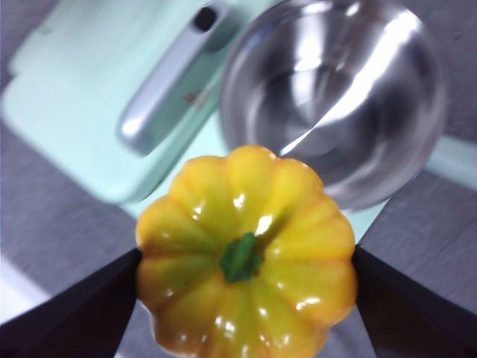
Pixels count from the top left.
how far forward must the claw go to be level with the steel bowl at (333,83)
About 7 in.

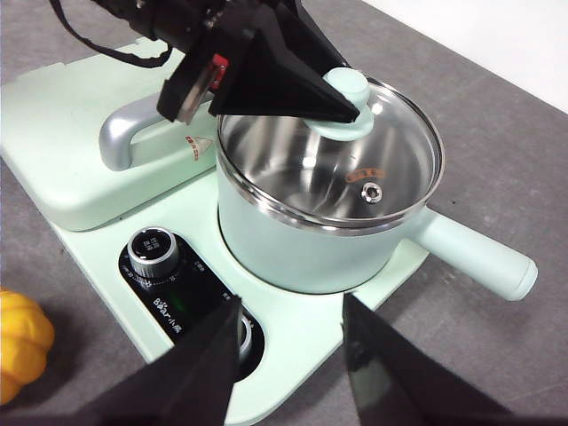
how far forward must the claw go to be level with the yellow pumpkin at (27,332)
About 5 in.

